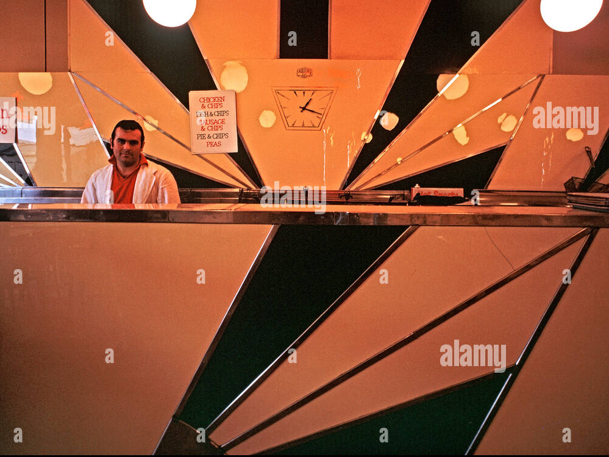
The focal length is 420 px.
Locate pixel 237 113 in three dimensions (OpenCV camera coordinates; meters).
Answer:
(-0.50, -0.85, 3.08)

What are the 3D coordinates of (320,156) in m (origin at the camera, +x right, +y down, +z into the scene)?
(0.12, -0.54, 3.13)

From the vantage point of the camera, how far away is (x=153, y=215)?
1.19 m

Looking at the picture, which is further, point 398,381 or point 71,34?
point 71,34

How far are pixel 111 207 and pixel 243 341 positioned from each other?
1.84ft

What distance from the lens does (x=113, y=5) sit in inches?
118

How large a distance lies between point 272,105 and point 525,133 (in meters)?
1.88

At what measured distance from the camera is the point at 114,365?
47.4 inches

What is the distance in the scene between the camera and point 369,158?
10.3ft

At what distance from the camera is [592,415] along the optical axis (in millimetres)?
1216

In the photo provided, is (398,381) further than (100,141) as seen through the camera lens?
No

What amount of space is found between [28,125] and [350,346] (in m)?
3.09

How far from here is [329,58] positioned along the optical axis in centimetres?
306

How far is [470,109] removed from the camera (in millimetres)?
3105

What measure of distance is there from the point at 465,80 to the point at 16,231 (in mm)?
2982

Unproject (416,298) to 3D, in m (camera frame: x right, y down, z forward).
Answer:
(0.32, 0.20, 1.20)

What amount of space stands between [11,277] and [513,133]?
126 inches

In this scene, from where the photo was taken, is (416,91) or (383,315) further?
(416,91)

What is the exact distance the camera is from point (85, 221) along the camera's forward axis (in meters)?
1.18

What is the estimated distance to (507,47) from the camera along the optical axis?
3.09 m

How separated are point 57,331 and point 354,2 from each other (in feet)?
9.49
